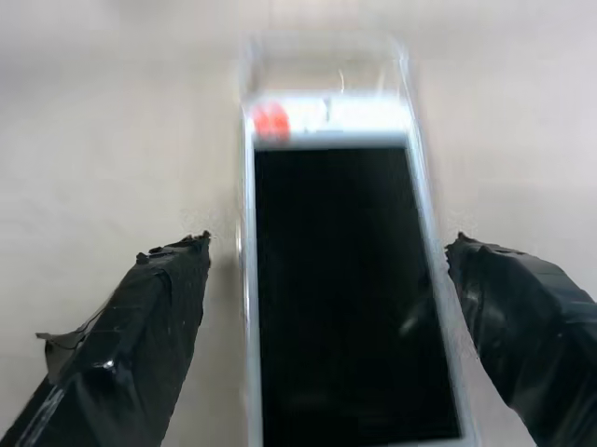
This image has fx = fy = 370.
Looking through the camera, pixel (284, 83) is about 129 mm away.
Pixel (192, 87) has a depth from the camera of 128 mm.
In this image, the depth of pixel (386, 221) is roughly 113 mm.
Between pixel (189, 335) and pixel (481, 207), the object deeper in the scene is pixel (481, 207).
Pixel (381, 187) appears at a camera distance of 117 mm.
